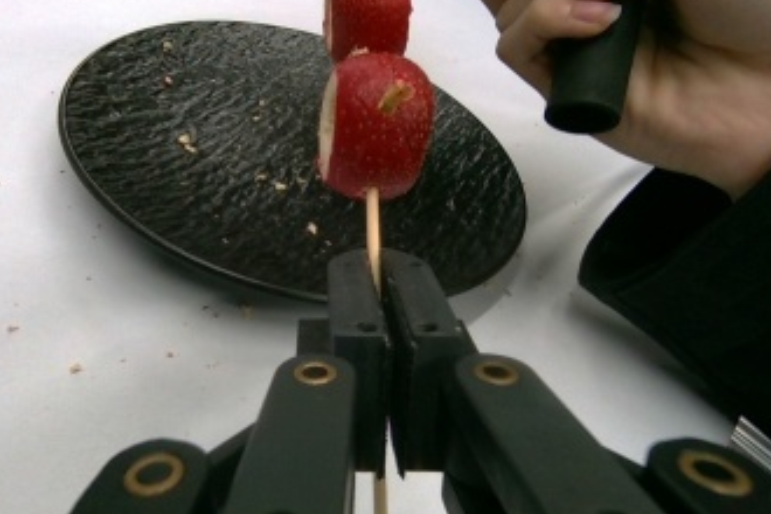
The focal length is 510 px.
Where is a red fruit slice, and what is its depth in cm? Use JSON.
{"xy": [377, 113], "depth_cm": 9.7}
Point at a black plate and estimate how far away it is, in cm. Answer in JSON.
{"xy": [190, 101], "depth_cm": 23.9}
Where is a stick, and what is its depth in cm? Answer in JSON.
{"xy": [377, 265], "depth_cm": 10.8}
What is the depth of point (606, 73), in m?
0.16
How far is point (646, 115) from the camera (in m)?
0.17
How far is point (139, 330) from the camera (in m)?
0.16
